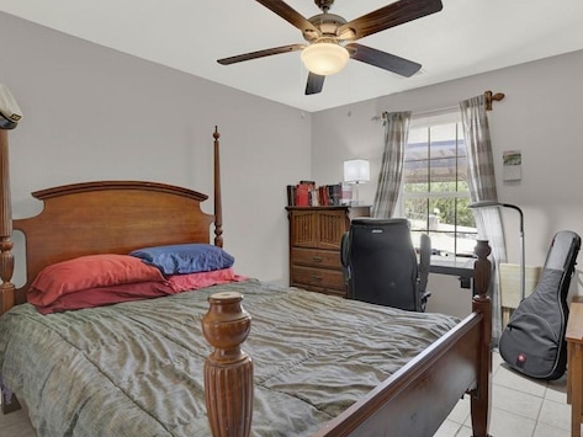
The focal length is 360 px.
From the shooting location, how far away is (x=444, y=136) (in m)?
3.79

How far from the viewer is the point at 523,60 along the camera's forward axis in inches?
122

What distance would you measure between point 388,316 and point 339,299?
1.44 ft

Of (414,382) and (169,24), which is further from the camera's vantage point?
(169,24)

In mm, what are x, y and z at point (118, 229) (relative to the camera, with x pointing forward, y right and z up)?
(2761, -1306, -85)

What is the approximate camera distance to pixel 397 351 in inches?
55.8

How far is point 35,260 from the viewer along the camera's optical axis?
236 centimetres

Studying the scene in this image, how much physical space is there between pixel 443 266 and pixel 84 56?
11.0 feet

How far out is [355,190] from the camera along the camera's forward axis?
14.4ft

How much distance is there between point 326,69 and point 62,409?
1928 mm

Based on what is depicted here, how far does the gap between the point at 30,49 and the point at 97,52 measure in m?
0.45

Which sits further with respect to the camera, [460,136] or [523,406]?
[460,136]

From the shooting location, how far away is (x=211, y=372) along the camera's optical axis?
58 cm

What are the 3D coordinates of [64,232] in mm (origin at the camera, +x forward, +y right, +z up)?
(2497, -1548, -93)

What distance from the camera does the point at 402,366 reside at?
1297mm

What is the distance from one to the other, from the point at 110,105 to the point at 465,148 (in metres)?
3.21

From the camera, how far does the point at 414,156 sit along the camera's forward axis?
3970mm

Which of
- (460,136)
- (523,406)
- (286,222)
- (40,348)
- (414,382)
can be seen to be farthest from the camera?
(286,222)

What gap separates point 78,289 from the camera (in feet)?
7.10

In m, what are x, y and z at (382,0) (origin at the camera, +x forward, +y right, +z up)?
(2.19, 0.56, 1.33)

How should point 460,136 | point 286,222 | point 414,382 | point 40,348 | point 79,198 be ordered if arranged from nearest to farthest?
point 414,382
point 40,348
point 79,198
point 460,136
point 286,222

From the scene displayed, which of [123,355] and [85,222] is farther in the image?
[85,222]

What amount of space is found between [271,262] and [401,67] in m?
2.56
